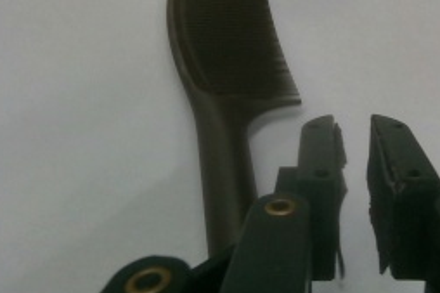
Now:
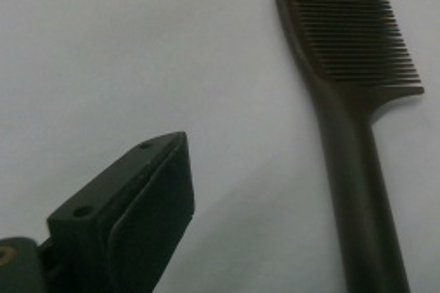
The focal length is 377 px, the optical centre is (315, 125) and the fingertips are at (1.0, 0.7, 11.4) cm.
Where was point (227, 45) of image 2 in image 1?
[117, 67]
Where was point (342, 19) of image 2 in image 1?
[228, 44]
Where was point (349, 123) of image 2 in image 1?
[223, 127]
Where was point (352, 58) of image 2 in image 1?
[234, 75]
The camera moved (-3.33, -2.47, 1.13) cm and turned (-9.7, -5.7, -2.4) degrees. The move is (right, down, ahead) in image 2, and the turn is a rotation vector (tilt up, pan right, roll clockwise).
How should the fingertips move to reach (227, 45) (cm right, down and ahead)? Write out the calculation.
Match in image 1: (117, 67)
Lens distortion: small
With the camera's turn undone = (117, 67) rotated by (9.7, 5.7, 2.4) degrees = (159, -4)
Parallax in x = 159 − 227 = -68 px
Pixels from centre = 159 − 315 = -156 px
Depth = (focal length × move right − pixels from centre × move ahead) / parallax = (377 × (-3.33) − (-156) × 1.13) / (-68) = (-1255.41 − (-176.28)) / (-68) = -1079.13 / (-68) = 15.9 cm
Right of the camera = (x − centre x) × depth / focal length = (227 − 315) × 15.9 / 377 = -3.7 cm
Down from the camera = (y − centre y) × depth / focal length = (45 − 125) × 15.9 / 377 = -3.4 cm
Offset = (right, down, depth) − fingertips = (-3.7, -3.4, 15.9) − (1.0, 0.7, 11.4) = (-4.7, -4.1, 4.5) cm
Between the fingers? no
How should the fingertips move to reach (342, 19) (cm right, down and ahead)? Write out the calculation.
Match in image 1: (228, 44)
Lens distortion: small
With the camera's turn undone = (228, 44) rotated by (9.7, 5.7, 2.4) degrees = (268, -27)
Parallax in x = 268 − 342 = -74 px
Pixels from centre = 268 − 315 = -47 px
Depth = (focal length × move right − pixels from centre × move ahead) / parallax = (377 × (-3.33) − (-47) × 1.13) / (-74) = (-1255.41 − (-53.11)) / (-74) = -1202.3 / (-74) = 16.2 cm
Right of the camera = (x − centre x) × depth / focal length = (342 − 315) × 16.2 / 377 = 1.2 cm
Down from the camera = (y − centre y) × depth / focal length = (19 − 125) × 16.2 / 377 = -4.6 cm
Offset = (right, down, depth) − fingertips = (1.2, -4.6, 16.2) − (1.0, 0.7, 11.4) = (0.2, -5.3, 4.8) cm
Between the fingers? no
